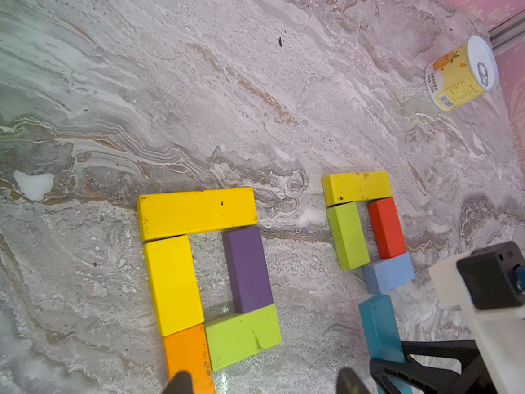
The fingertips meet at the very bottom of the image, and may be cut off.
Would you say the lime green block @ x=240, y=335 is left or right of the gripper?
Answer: I'd say left.
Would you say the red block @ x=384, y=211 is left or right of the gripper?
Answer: I'd say right.
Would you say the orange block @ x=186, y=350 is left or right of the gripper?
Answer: I'd say left.
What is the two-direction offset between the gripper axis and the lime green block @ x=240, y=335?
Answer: Shift 0.02 m left and 0.09 m down.
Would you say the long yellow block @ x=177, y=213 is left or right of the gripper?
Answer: I'd say left.
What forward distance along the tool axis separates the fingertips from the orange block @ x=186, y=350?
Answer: The orange block @ x=186, y=350 is 0.08 m ahead.
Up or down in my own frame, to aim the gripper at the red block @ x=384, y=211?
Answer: Go down.
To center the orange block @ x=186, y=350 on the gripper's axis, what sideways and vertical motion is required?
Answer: You'd move 0.05 m left and 0.09 m down.
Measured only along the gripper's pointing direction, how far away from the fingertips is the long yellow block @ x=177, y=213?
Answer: Looks like 0.13 m.
